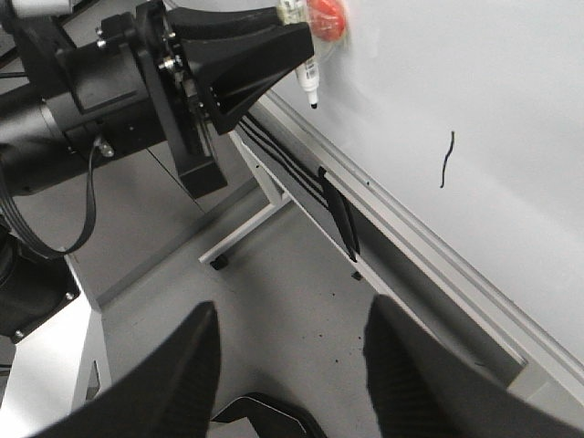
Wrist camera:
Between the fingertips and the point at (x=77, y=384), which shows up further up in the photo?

the fingertips

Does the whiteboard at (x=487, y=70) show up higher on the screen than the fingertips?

yes

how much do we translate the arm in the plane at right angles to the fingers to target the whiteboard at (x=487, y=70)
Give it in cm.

8.1 cm right, then 5.9 cm up

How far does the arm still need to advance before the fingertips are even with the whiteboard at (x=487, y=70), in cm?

9.7 cm

